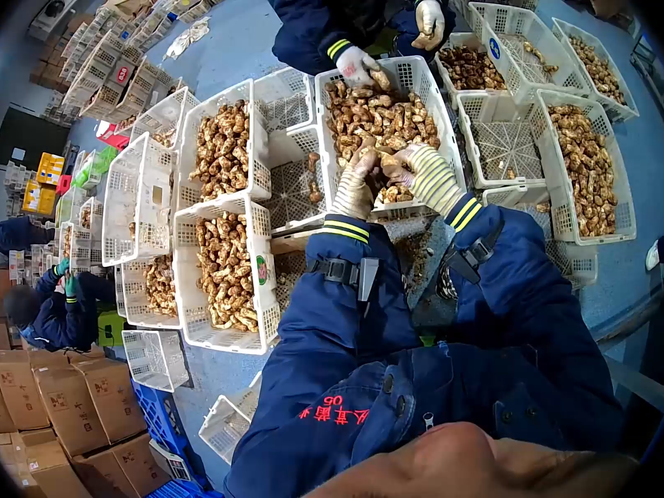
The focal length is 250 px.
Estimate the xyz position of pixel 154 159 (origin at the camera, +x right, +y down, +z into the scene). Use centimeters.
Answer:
(-65.9, -33.3, 73.4)

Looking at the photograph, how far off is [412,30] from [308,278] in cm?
74.5

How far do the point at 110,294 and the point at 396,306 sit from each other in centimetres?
196.0

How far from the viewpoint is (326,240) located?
38.6 centimetres

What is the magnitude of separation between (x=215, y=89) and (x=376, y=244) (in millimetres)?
1514

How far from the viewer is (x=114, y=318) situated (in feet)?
3.892

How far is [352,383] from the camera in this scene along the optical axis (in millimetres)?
255

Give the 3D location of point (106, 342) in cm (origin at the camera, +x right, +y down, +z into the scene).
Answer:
(-150.6, 64.5, 111.2)

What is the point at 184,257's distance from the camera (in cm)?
80.3

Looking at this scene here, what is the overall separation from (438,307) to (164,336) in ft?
4.521

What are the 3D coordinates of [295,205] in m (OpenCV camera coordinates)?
(-0.149, -0.177, 1.017)

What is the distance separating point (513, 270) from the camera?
0.997 feet

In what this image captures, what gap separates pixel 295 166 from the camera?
103.0 cm

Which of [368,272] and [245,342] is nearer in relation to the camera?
[368,272]

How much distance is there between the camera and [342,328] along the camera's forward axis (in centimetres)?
36.4

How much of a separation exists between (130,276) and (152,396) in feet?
2.853

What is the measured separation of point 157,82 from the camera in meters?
1.055

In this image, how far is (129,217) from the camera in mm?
869

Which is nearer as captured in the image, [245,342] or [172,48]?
[245,342]

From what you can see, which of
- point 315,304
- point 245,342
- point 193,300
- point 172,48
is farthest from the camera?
point 172,48

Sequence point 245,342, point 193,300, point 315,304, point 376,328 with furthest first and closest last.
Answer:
point 193,300, point 245,342, point 376,328, point 315,304

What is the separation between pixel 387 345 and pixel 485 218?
282 mm

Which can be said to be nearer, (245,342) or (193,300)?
(245,342)
